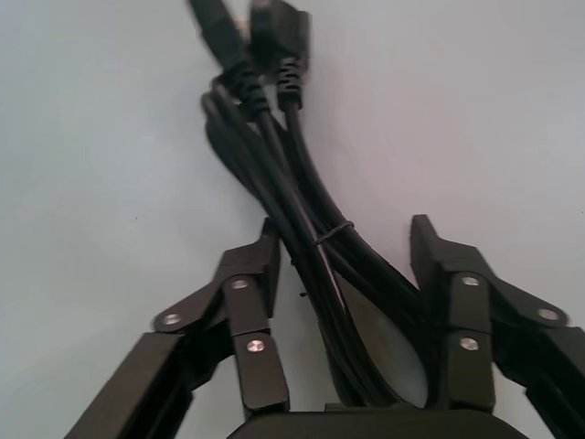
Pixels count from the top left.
the spot at pixel [188, 50] depth from viewpoint: 24.1 cm
camera-to-spot at pixel [206, 269] distance: 21.7 cm
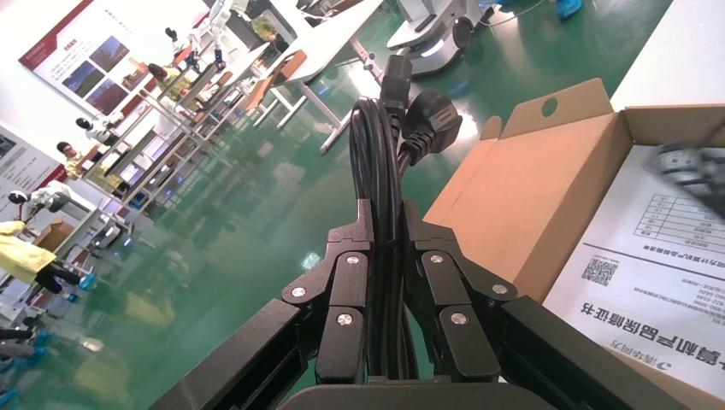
the spot at pixel [304, 178] depth from viewpoint: 272.0 cm
camera-to-spot at pixel [334, 38] distance: 182.8 cm
